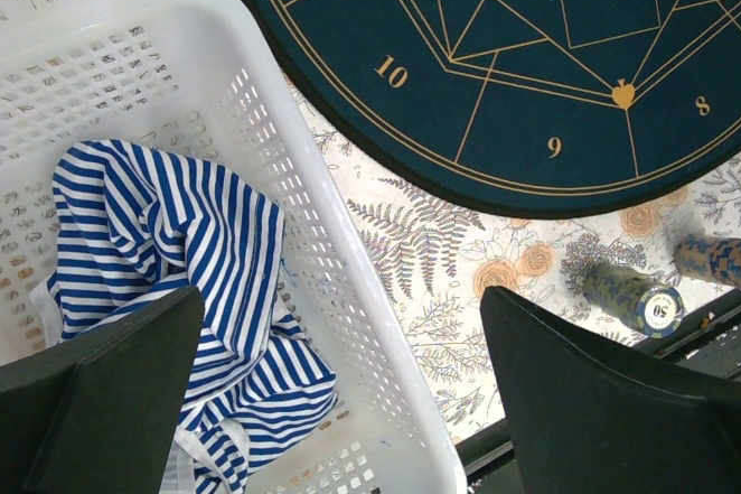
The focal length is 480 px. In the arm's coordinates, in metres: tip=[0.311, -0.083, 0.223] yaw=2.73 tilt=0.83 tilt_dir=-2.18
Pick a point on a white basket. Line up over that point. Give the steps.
White basket: pixel (149, 56)
Going straight down, the gripper lands at: (290, 240)
Error right in the picture ≈ -0.081 m
Error up in the picture ≈ 0.106 m
Picture right, in the arm's axes = (cos(yaw), sin(yaw)) = (cos(2.73), sin(2.73)) = (-0.916, 0.400)
Picture up, in the arm's axes = (-sin(yaw), cos(yaw)) = (-0.400, -0.916)
Move = error right * picture right + error up * picture up = -0.081 * (-0.916, 0.400) + 0.106 * (-0.400, -0.916) = (0.032, -0.129) m
Goal = tip + move = (0.311, -0.083) + (0.032, -0.129) = (0.343, -0.212) m
Length of the move = sqrt(0.032^2 + (-0.129)^2) = 0.133 m
Already lined up (within 0.02 m)? 0.133 >= 0.02, so no
